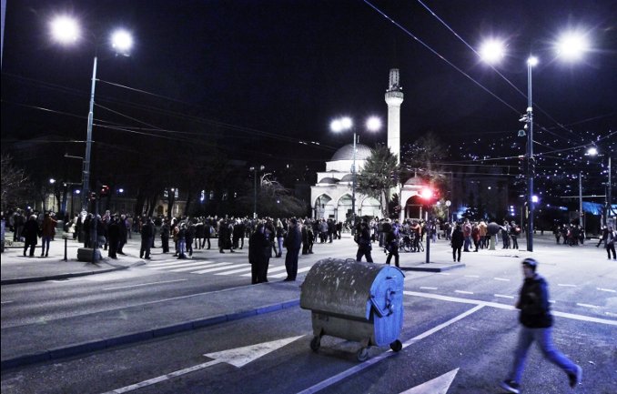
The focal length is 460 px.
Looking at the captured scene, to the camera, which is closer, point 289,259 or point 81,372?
point 81,372

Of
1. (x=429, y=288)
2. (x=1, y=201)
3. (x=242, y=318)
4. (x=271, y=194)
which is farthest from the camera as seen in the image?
(x=271, y=194)

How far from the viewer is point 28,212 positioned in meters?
30.3

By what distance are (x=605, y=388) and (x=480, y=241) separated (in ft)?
87.0

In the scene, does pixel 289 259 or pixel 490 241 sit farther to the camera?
pixel 490 241

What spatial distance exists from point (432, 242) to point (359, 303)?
32905mm

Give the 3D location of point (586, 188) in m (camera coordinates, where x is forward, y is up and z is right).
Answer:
(60.28, 1.07, 36.31)

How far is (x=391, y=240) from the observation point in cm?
1622

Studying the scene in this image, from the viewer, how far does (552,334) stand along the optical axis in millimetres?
8000

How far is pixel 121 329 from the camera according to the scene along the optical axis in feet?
24.4

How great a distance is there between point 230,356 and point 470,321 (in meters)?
4.78

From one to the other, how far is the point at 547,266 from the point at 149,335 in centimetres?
1731

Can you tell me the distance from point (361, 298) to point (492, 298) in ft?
21.5

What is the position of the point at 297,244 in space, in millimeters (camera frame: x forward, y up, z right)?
(13266, -1360, -327)

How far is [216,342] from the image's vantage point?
7.19m

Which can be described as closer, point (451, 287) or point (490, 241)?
point (451, 287)

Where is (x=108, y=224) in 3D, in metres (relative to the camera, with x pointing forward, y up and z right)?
(22.17, -1.31, -9.60)

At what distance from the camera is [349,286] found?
6430mm

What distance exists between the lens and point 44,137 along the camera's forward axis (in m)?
45.3

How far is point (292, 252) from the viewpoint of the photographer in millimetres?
13047

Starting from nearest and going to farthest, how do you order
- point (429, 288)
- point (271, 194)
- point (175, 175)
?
point (429, 288), point (175, 175), point (271, 194)

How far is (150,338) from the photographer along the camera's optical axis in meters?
7.36

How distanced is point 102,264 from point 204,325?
414 inches
